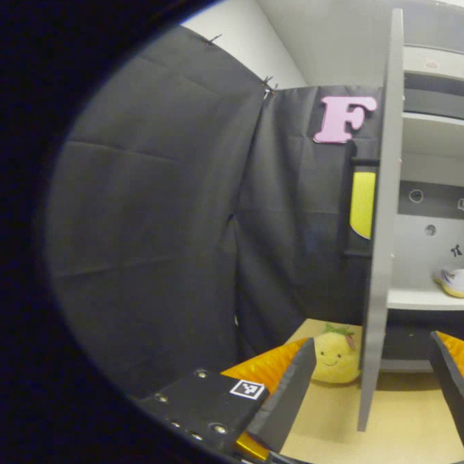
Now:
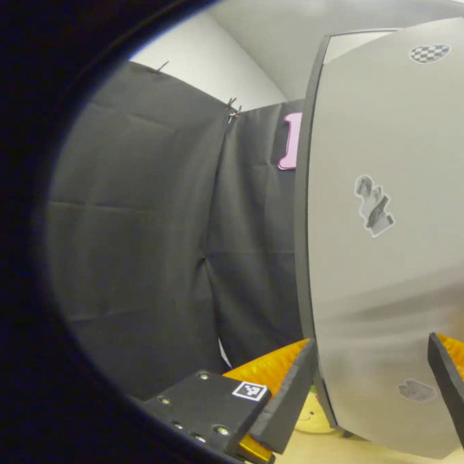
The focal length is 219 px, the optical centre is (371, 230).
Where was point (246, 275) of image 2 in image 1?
[273, 231]
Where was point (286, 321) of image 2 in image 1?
[305, 277]
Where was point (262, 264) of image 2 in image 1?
[291, 222]
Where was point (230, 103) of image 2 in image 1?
[266, 81]
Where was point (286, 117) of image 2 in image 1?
[323, 99]
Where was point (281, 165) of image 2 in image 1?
[316, 138]
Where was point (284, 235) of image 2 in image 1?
[315, 198]
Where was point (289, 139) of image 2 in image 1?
[325, 118]
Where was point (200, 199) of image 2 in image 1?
[236, 161]
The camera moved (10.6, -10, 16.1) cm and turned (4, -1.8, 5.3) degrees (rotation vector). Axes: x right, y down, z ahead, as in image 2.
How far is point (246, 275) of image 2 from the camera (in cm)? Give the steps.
In image 1: (273, 231)
Lens distortion: too large to triangulate
Depth ~ 79.4 cm
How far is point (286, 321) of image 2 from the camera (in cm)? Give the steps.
In image 1: (305, 277)
Lens distortion: too large to triangulate
Depth ~ 80.6 cm
